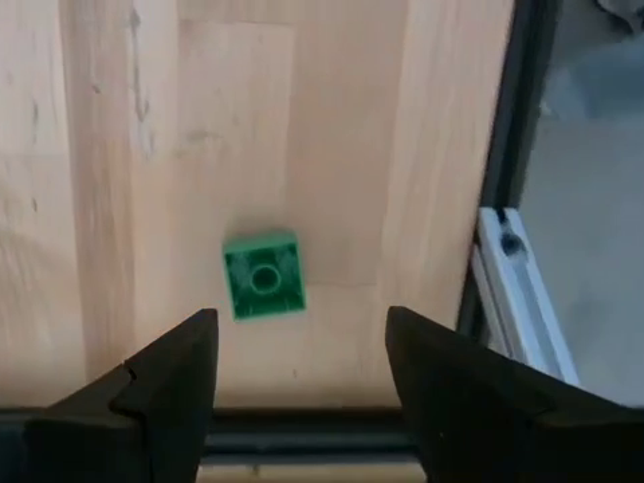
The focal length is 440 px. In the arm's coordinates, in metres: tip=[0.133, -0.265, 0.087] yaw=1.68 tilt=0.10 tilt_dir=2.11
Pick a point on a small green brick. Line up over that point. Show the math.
Small green brick: at (260, 256)
Where the gripper would land: (270, 242)
Error right in the image ≈ -0.004 m
Error up in the image ≈ -0.006 m
Image right, in the arm's axes = (cos(yaw), sin(yaw)) = (cos(1.68), sin(1.68)) = (-0.109, 0.994)
Image up, in the arm's axes = (-sin(yaw), cos(yaw)) = (-0.994, -0.109)
Move = error right × image right + error up × image up = -0.004 × (-0.109, 0.994) + (-0.006) × (-0.994, -0.109) = (0.006, -0.003) m
Target = tip + move = (0.133, -0.265) + (0.006, -0.003) = (0.139, -0.268) m
Length of the move = √(0.006² + (-0.003)²) = 0.007 m
Lined up before moving (within 0.02 m)? 0.007 < 0.02, so yes
